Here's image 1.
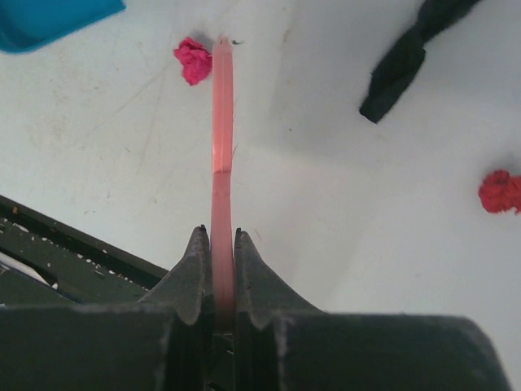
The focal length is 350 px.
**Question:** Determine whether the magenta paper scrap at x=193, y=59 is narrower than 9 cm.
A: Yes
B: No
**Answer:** A

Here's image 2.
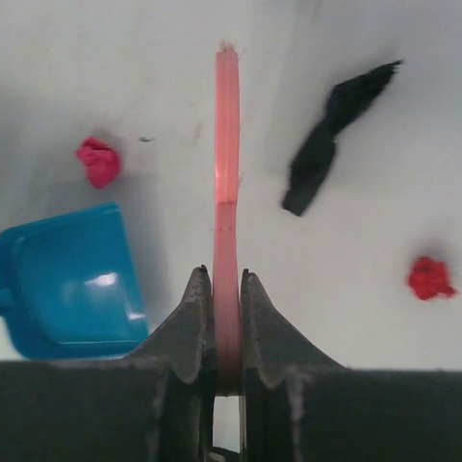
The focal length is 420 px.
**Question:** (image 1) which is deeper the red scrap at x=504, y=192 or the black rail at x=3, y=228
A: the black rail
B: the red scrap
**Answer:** A

